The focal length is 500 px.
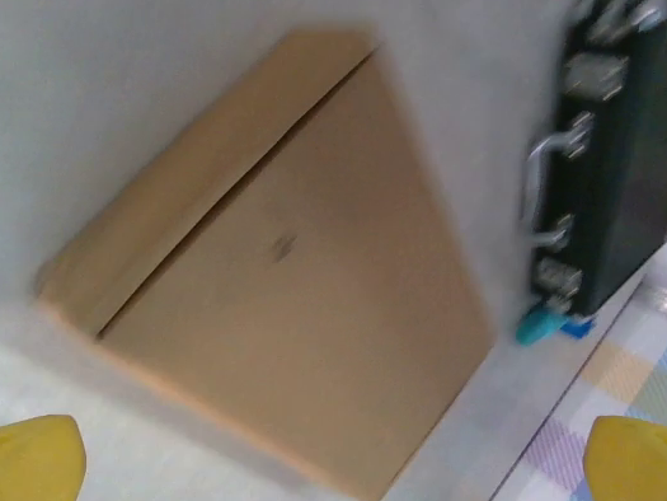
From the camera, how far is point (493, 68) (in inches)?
13.76

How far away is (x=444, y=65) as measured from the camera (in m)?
0.315

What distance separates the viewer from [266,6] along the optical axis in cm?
22.2

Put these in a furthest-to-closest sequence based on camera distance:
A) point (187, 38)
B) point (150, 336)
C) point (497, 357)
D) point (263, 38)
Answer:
1. point (497, 357)
2. point (263, 38)
3. point (187, 38)
4. point (150, 336)

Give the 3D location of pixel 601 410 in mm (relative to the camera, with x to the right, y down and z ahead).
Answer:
(444, 264, 820)

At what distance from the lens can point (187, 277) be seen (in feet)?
0.600

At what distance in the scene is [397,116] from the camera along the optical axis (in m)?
0.226

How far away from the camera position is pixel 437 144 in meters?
0.340

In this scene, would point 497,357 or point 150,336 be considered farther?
point 497,357

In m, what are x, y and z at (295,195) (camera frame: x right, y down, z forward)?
(-0.015, -0.022, 0.202)

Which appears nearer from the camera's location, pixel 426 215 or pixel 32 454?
pixel 32 454

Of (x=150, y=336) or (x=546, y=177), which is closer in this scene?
(x=150, y=336)

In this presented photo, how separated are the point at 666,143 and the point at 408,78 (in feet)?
0.973

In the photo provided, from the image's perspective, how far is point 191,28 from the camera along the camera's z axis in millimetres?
204

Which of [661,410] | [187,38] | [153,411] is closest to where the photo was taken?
[187,38]

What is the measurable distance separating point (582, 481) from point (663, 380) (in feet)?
0.712

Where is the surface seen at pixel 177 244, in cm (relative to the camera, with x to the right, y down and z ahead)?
(-5.7, -0.2, 18.0)

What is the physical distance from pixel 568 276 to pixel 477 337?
0.170m

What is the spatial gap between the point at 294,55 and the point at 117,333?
133 millimetres

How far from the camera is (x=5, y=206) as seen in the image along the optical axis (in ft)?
0.601

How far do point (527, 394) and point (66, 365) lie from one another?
609 millimetres

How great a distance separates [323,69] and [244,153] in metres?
0.045

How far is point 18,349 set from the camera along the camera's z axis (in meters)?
0.205
